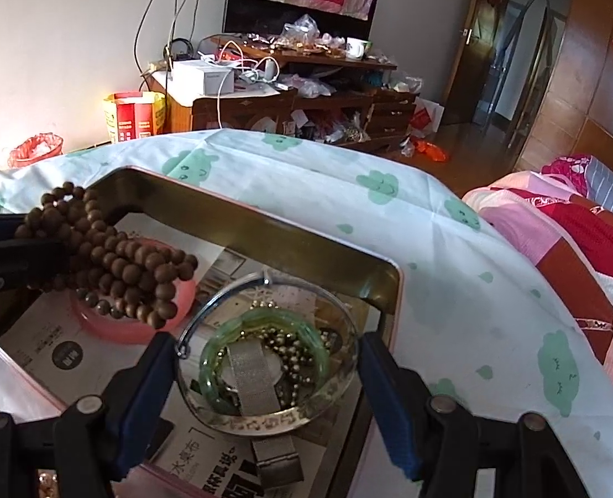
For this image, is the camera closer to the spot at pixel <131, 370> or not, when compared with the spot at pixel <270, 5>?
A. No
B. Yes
B.

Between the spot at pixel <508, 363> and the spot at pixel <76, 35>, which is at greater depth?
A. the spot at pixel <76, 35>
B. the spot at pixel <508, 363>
A.

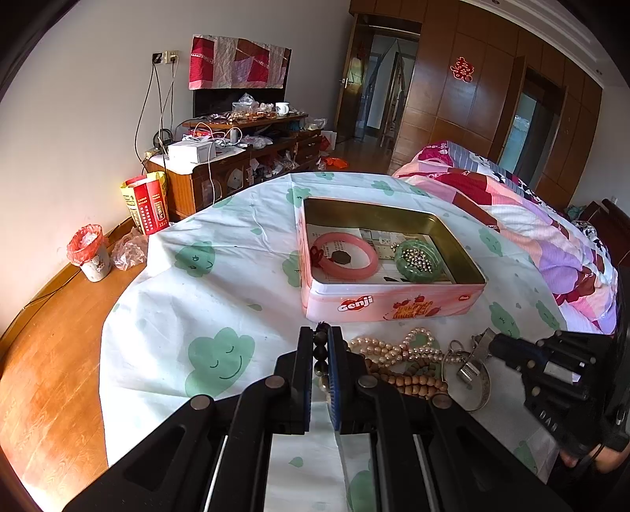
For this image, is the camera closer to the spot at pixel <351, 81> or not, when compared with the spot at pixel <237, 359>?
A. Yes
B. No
B.

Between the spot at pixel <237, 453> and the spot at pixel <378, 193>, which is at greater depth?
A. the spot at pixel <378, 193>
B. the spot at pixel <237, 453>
A.

